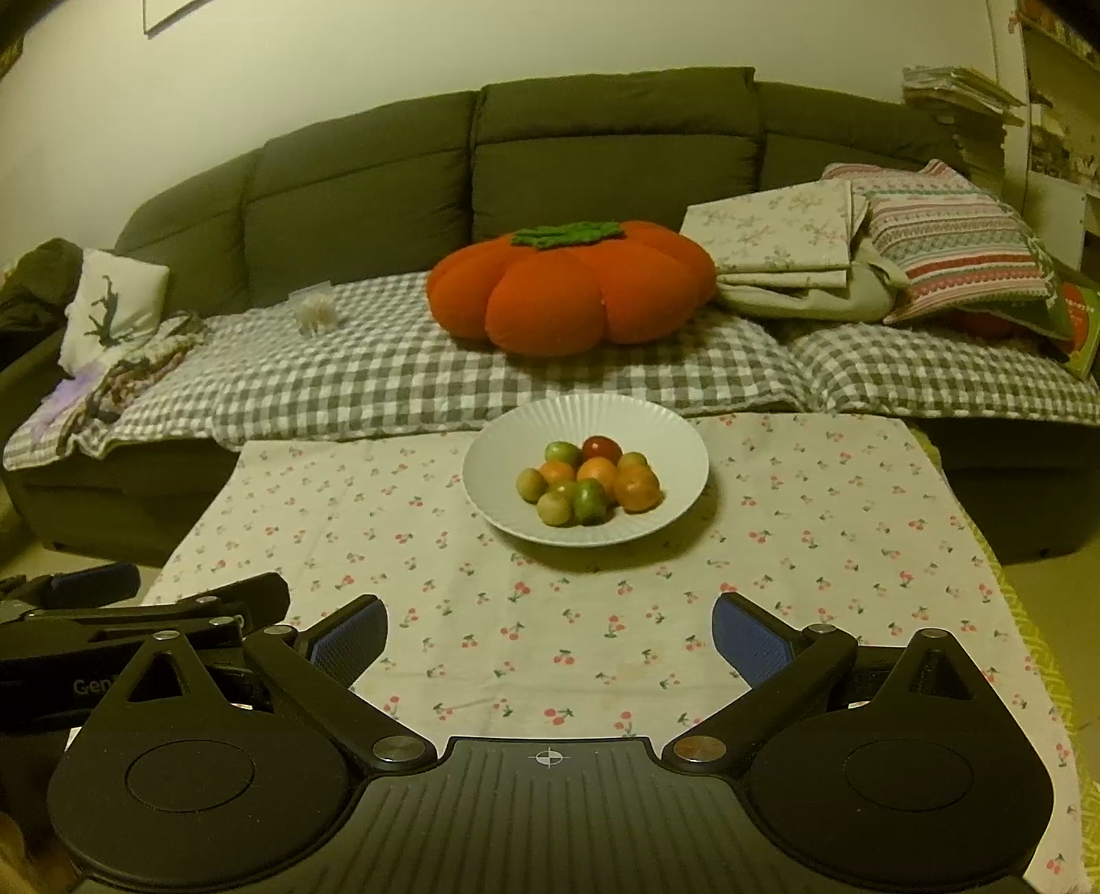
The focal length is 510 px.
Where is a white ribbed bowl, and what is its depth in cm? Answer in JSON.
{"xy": [513, 442], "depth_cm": 49.2}
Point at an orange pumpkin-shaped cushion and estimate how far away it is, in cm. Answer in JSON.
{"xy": [544, 290], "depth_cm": 51.4}
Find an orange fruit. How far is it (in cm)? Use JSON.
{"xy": [597, 467], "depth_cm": 42.8}
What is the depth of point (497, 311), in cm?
52.3
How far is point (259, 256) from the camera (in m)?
1.005
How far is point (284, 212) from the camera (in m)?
0.966
